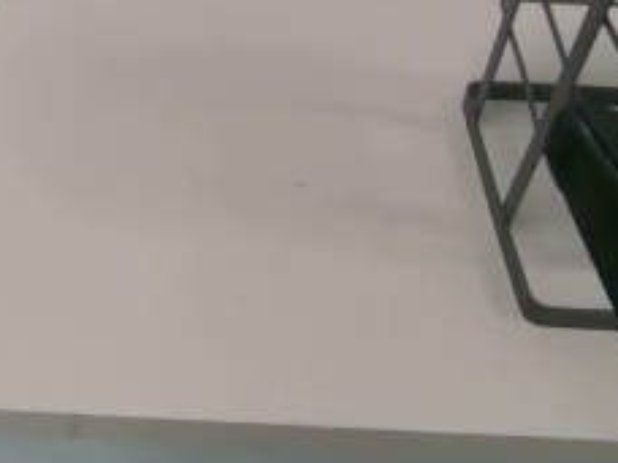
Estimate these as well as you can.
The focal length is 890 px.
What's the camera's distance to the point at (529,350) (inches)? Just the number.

14.5

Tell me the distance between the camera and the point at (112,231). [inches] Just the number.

15.0

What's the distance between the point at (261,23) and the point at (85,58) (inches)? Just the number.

4.1

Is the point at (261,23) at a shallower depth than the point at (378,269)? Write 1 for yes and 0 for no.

0

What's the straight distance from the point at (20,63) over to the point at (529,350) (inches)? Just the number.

11.4

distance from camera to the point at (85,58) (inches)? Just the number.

18.3

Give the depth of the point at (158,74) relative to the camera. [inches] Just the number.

18.2

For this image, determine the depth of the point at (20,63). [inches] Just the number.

17.9

